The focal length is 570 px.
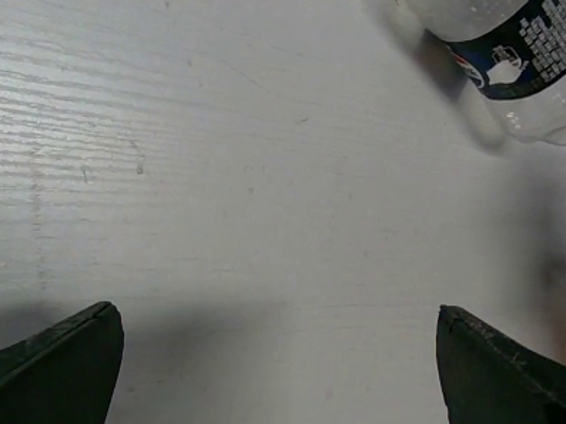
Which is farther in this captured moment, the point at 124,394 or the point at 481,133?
the point at 481,133

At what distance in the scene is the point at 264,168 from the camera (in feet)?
0.708

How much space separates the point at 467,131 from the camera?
28.9cm

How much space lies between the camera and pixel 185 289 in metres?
0.198

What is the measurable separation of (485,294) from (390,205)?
0.094 m

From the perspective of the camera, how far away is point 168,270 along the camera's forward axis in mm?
193

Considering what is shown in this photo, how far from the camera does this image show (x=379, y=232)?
0.834ft

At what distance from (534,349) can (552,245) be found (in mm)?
66

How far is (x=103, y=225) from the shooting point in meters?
0.180

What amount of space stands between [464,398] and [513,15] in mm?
164

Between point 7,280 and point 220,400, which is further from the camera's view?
point 220,400

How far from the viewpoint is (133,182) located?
0.185m

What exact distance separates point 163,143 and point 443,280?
0.163 metres

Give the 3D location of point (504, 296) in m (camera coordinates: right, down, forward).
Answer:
(0.127, 0.048, 0.318)

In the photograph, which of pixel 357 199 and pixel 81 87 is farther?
pixel 357 199

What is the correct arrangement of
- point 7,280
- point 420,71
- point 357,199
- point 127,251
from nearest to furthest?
point 7,280 → point 127,251 → point 357,199 → point 420,71

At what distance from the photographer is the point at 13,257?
16.5 cm

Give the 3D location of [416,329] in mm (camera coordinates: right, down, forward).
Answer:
(66, 58, 273)

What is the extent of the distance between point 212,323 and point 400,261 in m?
0.101

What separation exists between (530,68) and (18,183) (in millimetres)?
201

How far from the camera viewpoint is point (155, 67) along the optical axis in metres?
0.188

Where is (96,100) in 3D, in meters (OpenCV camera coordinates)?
(-0.057, -0.034, 0.177)

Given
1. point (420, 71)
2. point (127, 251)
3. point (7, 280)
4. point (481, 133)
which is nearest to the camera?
point (7, 280)
